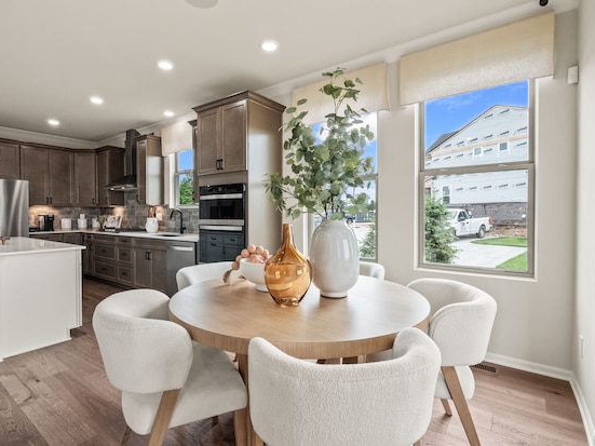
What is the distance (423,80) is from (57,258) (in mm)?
3568

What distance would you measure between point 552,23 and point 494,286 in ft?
6.14

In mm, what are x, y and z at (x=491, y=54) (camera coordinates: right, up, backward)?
(1430, 1243, -2472)

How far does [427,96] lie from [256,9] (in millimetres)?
1504

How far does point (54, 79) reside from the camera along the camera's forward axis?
11.4 feet

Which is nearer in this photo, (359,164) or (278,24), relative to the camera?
(359,164)

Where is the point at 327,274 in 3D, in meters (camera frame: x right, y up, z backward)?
(0.13, -0.23, -1.47)

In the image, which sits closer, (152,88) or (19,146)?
(152,88)

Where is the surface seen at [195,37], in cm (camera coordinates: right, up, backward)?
(-84, 153, -269)

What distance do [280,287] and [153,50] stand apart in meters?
2.65

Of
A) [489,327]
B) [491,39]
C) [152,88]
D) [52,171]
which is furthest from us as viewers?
[52,171]

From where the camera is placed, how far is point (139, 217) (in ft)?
19.0

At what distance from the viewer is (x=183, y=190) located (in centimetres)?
507

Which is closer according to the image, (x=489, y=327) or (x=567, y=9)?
(x=489, y=327)

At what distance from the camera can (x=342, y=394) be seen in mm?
735

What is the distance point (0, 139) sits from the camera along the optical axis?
5.04 metres

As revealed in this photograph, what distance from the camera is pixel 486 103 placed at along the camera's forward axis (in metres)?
2.72

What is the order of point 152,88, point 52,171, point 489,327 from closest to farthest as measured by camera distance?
point 489,327, point 152,88, point 52,171

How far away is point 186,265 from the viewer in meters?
4.00

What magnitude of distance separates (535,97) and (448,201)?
954 millimetres

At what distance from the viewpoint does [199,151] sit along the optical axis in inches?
150

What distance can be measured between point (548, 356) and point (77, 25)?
426 centimetres

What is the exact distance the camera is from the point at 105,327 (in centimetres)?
110
